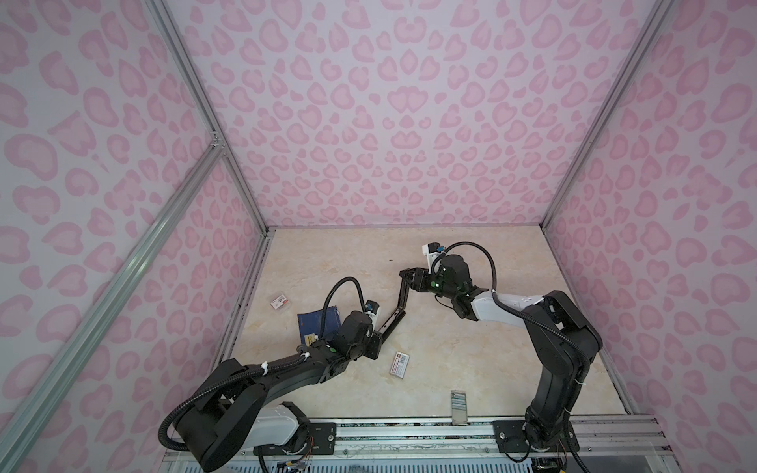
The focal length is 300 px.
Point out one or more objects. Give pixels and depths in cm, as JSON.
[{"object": "small red white staple box", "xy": [280, 301], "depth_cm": 97.2}, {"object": "aluminium front rail frame", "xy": [377, 446], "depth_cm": 73.8}]
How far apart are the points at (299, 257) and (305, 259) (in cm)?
2.6
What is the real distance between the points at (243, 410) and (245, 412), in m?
0.006
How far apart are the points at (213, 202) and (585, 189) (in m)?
1.252
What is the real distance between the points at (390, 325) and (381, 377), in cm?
15.2
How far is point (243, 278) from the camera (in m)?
1.120
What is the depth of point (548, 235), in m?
1.265
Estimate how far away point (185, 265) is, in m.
0.813
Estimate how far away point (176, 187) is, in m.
0.773
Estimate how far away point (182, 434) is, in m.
0.429
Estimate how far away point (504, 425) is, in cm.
76.5
